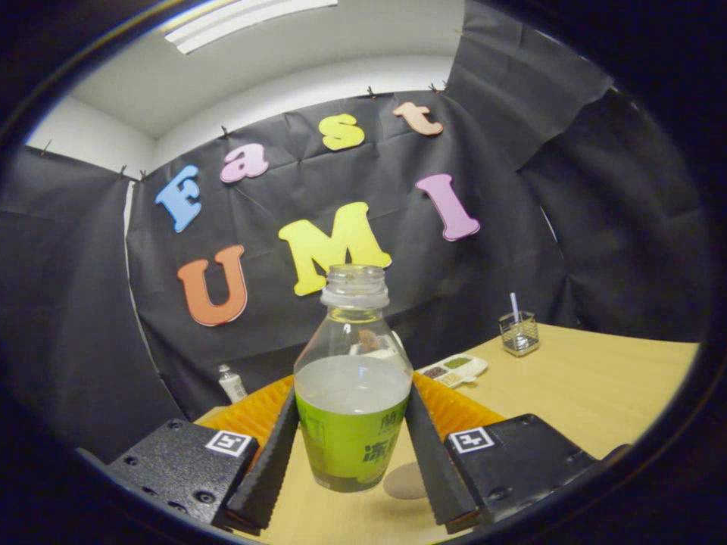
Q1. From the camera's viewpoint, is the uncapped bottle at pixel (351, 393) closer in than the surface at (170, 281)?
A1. yes

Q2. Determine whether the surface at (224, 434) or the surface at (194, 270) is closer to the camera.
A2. surface at (224, 434)

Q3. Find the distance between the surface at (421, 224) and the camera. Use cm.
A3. 78.4

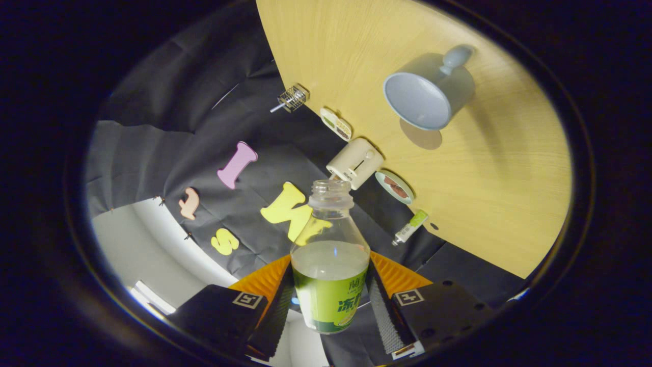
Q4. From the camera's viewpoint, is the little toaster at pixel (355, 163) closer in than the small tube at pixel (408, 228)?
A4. yes

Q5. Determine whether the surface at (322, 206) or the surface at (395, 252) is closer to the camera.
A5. surface at (322, 206)

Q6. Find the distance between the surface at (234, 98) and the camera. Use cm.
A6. 69.6

